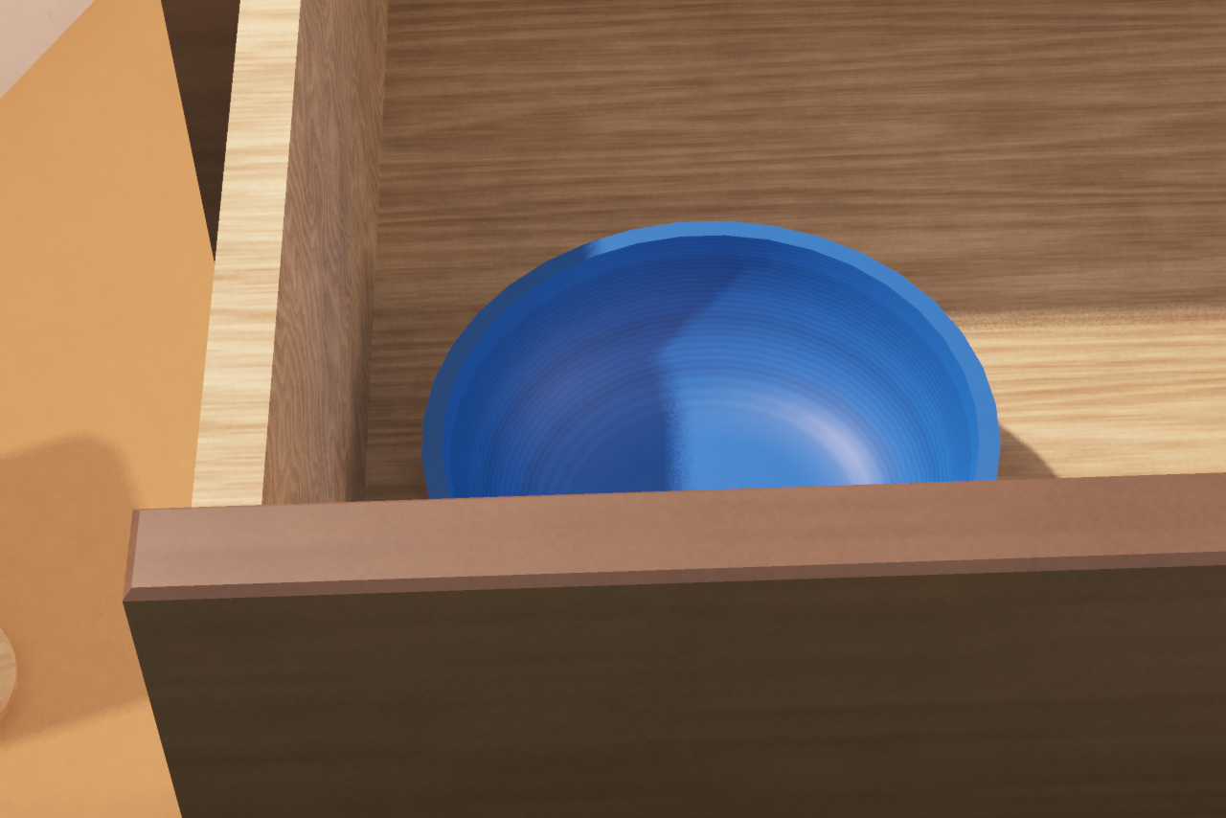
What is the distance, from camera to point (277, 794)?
0.33m

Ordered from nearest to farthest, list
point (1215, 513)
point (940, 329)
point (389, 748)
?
1. point (1215, 513)
2. point (389, 748)
3. point (940, 329)

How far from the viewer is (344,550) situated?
302 millimetres

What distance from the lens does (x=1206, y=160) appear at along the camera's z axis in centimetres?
48.9

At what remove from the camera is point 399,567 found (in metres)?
0.30

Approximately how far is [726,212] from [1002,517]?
0.19 metres

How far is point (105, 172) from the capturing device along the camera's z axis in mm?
1259

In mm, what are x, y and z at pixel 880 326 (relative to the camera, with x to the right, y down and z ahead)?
(40, -13, 443)

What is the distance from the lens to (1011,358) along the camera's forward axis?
0.46 meters

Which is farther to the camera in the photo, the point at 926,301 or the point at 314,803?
the point at 926,301

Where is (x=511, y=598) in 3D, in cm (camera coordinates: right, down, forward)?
(-1.0, 1.9, 30.1)

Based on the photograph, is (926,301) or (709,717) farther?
(926,301)

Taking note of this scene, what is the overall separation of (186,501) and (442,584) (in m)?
0.86

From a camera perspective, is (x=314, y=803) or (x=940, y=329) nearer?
(x=314, y=803)

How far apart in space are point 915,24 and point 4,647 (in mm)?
661

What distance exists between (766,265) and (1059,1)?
9.9cm

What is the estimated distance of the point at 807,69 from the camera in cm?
50.6

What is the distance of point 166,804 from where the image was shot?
1053 mm

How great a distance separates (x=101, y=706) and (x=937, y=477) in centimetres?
70.0

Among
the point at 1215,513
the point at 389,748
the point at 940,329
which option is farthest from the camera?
the point at 940,329

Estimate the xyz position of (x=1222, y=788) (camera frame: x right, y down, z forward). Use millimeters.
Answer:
(69, 43, 331)

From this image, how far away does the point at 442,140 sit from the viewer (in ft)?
1.63

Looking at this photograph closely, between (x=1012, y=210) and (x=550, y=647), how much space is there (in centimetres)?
19.8
